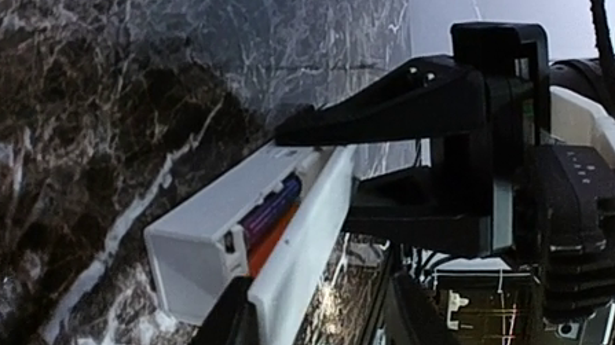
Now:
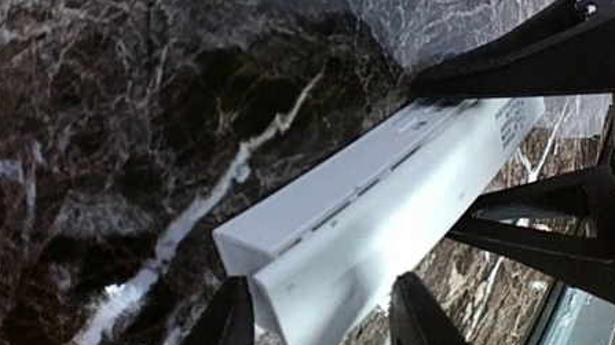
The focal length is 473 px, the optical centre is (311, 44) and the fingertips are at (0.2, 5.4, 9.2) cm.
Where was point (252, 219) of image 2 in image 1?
[182, 216]
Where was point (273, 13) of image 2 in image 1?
[195, 47]
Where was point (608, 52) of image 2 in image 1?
[452, 104]
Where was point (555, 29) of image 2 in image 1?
[396, 88]
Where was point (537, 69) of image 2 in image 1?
[393, 119]
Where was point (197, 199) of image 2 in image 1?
[136, 199]
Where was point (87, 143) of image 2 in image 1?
[65, 136]
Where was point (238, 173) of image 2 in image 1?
[164, 180]
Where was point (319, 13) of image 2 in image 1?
[223, 53]
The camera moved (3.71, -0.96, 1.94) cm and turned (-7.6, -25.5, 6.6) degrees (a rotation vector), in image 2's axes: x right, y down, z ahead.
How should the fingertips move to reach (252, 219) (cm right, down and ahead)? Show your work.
Same point in image 1: (182, 216)
Lens distortion: large, but it has little effect on this depth
Without the rotation = (182, 216) rotated by (7.6, 25.5, -6.6) degrees = (413, 147)
Shift in x = 413 - 252 = 161 px
Pixels from centre = 413 - 311 = 102 px
Depth = (focal length * move right - pixels from centre * move ahead) / shift = (473 * 3.71 - 102 * 1.94) / 161 = (1754.83 - 197.88) / 161 = 1556.95 / 161 = 9.7 cm
Right of the camera: about -1.3 cm
Down from the camera: about 3.8 cm
Offset = (right, down, depth) - fingertips = (-1.3, 3.8, 9.7) - (0.2, 5.4, 9.2) = (-1.5, -1.6, 0.5) cm
Between the fingers? maybe
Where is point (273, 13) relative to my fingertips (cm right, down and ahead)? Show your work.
Same point in image 1: (195, 47)
Lens distortion: small
Without the rotation = (195, 47) rotated by (7.6, 25.5, -6.6) degrees = (406, -16)
Shift in x = 406 - 273 = 133 px
Pixels from centre = 406 - 311 = 95 px
Depth = (focal length * move right - pixels from centre * move ahead) / shift = (473 * 3.71 - 95 * 1.94) / 133 = (1754.83 - 184.3) / 133 = 1570.53 / 133 = 11.8 cm
Right of the camera = (x - centre x) * depth / focal length = (273 - 311) * 11.8 / 473 = -0.9 cm
Down from the camera = (y - centre y) * depth / focal length = (13 - 44) * 11.8 / 473 = -0.8 cm
Offset = (right, down, depth) - fingertips = (-0.9, -0.8, 11.8) - (0.2, 5.4, 9.2) = (-1.1, -6.2, 2.6) cm
Between the fingers? no
